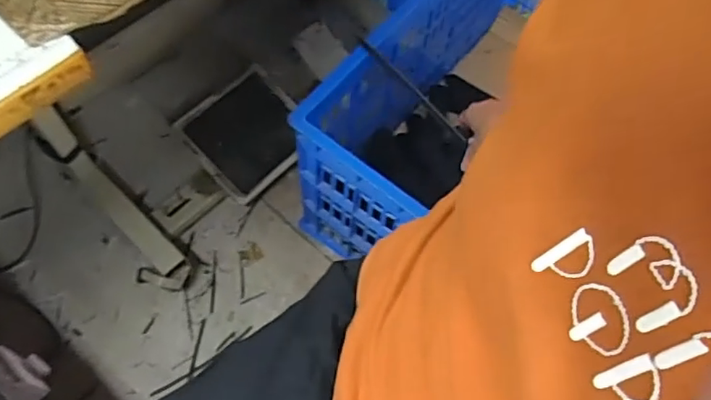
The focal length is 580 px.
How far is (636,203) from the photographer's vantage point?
0.229 metres

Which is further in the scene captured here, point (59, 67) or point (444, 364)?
point (59, 67)

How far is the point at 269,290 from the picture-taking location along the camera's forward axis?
1.204 meters

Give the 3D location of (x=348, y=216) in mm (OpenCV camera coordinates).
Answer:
(-13, 31, 1086)

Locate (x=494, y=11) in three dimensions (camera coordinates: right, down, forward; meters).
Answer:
(0.345, -0.469, 1.448)

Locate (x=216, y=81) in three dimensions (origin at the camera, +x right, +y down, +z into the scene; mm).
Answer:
(-337, -285, 1394)

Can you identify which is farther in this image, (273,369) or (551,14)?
(273,369)

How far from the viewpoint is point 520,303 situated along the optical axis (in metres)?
0.288

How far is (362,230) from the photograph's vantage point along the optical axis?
108.9 centimetres

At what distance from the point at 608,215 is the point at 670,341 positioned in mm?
54

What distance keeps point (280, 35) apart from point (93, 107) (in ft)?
1.520

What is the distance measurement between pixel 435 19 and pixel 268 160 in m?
0.467

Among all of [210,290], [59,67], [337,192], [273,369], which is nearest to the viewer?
[273,369]

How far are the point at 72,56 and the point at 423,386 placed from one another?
433mm

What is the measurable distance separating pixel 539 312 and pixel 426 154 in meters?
0.949

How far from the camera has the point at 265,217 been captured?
50.22 inches

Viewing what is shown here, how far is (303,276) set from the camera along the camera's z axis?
122.2 centimetres

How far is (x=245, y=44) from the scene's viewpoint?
1.376 metres

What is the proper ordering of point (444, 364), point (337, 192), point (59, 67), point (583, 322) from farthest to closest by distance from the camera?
point (337, 192) → point (59, 67) → point (444, 364) → point (583, 322)

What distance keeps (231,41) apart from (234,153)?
0.966 ft

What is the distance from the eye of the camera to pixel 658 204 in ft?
0.729

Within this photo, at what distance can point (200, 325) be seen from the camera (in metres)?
1.172

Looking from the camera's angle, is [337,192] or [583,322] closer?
[583,322]
